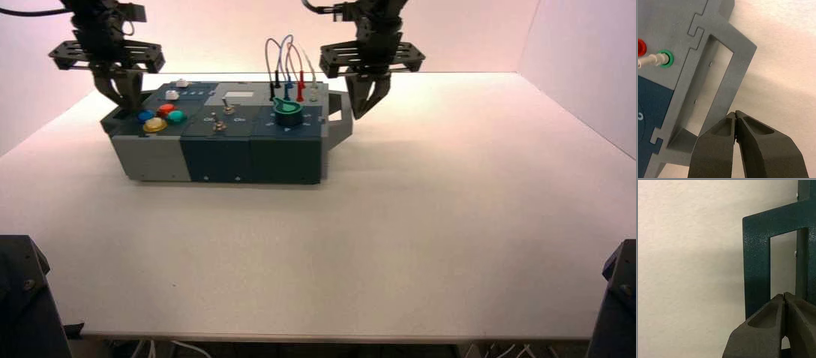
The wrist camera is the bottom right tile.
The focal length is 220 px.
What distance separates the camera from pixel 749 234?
0.129 m

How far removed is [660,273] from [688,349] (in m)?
0.093

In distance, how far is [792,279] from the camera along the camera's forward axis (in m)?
0.213

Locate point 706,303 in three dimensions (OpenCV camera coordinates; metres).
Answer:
(-0.021, 0.037, 0.240)

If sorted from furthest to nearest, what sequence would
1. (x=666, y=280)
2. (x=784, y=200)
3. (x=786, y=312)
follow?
1. (x=666, y=280)
2. (x=784, y=200)
3. (x=786, y=312)

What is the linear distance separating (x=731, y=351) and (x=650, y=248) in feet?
0.624

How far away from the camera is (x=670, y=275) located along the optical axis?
0.241 metres

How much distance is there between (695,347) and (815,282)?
0.588 feet

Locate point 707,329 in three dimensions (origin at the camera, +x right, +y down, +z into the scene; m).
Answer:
(-0.020, 0.067, 0.247)

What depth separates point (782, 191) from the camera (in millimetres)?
195

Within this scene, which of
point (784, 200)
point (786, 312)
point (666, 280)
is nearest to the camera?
point (786, 312)

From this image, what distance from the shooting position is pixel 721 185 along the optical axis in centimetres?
20.7

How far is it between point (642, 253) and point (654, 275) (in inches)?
1.01

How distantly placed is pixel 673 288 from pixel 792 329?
0.526ft

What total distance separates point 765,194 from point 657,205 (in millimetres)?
107

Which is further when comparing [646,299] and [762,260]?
[646,299]

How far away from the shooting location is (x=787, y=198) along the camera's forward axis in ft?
0.641

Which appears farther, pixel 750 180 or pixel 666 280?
pixel 666 280

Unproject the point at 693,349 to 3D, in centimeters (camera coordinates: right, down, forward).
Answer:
(-3.7, 9.2, 25.7)

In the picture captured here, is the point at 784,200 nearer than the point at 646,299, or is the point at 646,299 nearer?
the point at 784,200

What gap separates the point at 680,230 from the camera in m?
0.227

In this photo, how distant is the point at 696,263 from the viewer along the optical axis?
0.232 m

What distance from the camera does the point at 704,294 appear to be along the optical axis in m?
0.238
